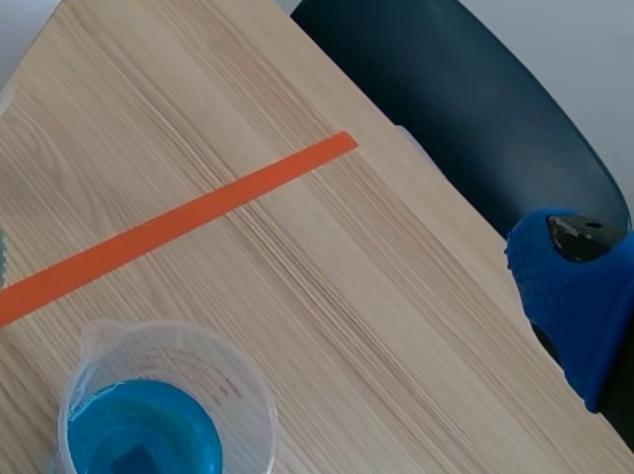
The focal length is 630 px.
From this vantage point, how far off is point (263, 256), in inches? ~17.8 in
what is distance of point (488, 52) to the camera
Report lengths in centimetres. ~65.6 cm
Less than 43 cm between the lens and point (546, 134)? No
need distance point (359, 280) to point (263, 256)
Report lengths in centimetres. ~7.9 cm
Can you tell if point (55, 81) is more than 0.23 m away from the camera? Yes
